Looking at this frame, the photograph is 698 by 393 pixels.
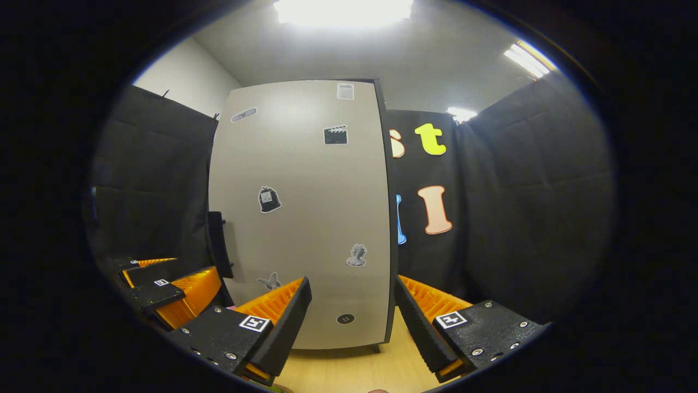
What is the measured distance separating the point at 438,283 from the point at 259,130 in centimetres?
104.6

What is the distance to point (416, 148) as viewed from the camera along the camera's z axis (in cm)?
100.4

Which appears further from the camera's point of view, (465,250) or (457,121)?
(457,121)

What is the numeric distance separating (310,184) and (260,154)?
0.317ft

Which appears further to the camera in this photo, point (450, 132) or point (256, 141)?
point (450, 132)

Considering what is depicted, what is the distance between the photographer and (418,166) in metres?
0.97

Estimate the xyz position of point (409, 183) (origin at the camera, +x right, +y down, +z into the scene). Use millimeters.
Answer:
(335, -113, 945)

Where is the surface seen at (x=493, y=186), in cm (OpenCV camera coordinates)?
(78.2, -8.8, 70.6)

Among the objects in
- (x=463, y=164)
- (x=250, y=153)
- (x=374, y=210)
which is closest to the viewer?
(x=250, y=153)

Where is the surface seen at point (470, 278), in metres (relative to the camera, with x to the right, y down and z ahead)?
(0.682, 0.498, 0.720)

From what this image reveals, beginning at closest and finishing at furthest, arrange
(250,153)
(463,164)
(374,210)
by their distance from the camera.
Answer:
(250,153) → (374,210) → (463,164)

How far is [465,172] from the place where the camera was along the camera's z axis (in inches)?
35.78

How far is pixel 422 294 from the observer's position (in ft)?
0.34

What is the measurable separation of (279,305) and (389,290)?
26.7 centimetres

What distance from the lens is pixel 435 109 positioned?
128.9 centimetres

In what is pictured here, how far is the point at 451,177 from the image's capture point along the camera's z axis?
93.2 cm

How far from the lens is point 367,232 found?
0.951ft

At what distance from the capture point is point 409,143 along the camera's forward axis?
1017 millimetres

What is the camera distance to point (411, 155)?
992mm

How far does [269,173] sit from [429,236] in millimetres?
852

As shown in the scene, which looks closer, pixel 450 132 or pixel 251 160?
pixel 251 160

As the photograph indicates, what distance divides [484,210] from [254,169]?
3.394 ft

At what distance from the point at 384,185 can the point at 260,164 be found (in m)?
0.21
